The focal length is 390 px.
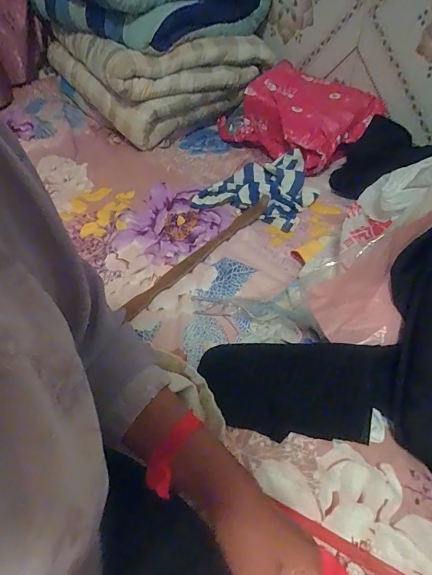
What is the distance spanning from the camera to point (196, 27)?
108.5 cm

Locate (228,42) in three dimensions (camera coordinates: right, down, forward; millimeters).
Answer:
(34, -683, 1081)

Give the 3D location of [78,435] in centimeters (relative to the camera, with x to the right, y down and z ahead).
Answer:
(-6.9, 7.5, 19.6)

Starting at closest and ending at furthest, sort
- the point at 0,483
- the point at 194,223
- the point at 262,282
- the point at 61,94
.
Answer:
the point at 0,483 < the point at 262,282 < the point at 194,223 < the point at 61,94

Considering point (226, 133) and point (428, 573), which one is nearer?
point (428, 573)

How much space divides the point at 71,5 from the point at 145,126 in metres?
0.44

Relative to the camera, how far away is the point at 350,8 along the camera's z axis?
949 millimetres

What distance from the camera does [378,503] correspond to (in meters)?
0.42

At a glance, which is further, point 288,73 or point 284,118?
point 288,73

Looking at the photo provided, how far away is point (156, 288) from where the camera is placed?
70.2 cm

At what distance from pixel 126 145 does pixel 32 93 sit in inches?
20.70

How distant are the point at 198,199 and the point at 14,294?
74.1 centimetres

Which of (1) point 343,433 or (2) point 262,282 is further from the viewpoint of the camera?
(2) point 262,282

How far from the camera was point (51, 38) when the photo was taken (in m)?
1.27

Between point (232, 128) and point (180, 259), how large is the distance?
548 millimetres

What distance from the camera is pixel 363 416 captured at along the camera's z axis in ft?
1.57

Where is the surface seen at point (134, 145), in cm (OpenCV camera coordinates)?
(-22.8, -40.0, 108.8)

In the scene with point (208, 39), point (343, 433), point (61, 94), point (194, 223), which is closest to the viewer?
point (343, 433)

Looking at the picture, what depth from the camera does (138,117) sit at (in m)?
1.02

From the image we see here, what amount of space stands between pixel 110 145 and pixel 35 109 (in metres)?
0.43

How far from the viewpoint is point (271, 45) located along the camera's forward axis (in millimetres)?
1264

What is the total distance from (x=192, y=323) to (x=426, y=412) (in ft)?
1.15

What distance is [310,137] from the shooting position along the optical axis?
882 mm
